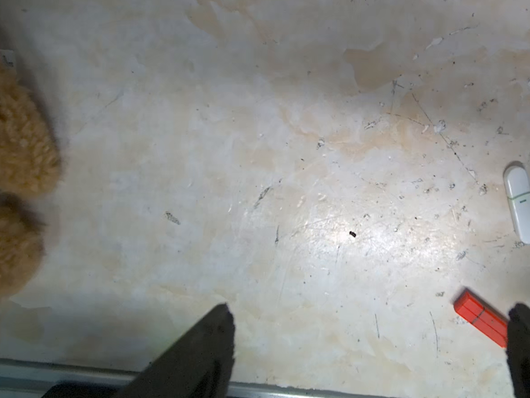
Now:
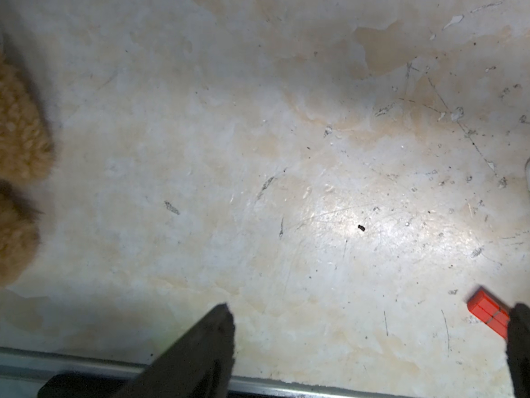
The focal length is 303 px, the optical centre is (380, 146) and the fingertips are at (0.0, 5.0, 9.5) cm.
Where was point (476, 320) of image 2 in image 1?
[462, 321]
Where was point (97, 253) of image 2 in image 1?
[99, 263]
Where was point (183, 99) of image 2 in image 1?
[185, 116]
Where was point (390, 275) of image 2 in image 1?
[381, 279]
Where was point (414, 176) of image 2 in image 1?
[401, 184]
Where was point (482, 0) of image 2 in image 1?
[459, 23]
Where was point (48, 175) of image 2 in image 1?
[54, 189]
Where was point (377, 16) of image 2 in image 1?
[364, 38]
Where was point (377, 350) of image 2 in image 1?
[369, 353]
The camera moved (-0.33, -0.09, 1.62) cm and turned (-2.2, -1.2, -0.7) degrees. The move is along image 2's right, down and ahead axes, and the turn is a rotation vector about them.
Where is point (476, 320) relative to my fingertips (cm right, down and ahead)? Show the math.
Same point in image 1: (462, 321)
Lens distortion: small
Without the rotation = (462, 321) rotated by (2.2, 1.2, 0.7) degrees = (465, 308)
Disparity in y = 308 - 320 = -12 px
Pixels from centre = 308 - 146 = 162 px
Depth = (focal length × move down - pixels from centre × move ahead) / disparity = (303 × (-0.09) - 162 × 1.62) / (-12) = (-27.27 - 262.44) / (-12) = -289.71 / (-12) = 24.1 cm
Right of the camera ≈ 7.7 cm
Down from the camera ≈ 13.0 cm
Offset = (right, down, depth) - fingertips = (7.7, 13.0, 24.1) - (0.0, 5.0, 9.5) = (7.7, 8.0, 14.6) cm
Between the fingers? no
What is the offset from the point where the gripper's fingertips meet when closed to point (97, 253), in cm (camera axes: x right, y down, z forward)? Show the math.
Same point in image 1: (99, 263)
Lens distortion: small
Without the rotation = (99, 263) rotated by (2.2, 1.2, 0.7) degrees = (113, 245)
Disparity in x = 113 - 97 = 16 px
Pixels from centre = 113 - 380 = -267 px
Depth = (focal length × move right - pixels from centre × move ahead) / disparity = (303 × (-0.33) - (-267) × 1.62) / 16 = (-99.99 - (-432.54)) / 16 = 332.55 / 16 = 20.8 cm
Right of the camera ≈ -19.5 cm
Down from the camera ≈ 6.9 cm
Offset = (right, down, depth) - fingertips = (-19.5, 6.9, 20.8) - (0.0, 5.0, 9.5) = (-19.5, 1.9, 11.3) cm
Between the fingers? no
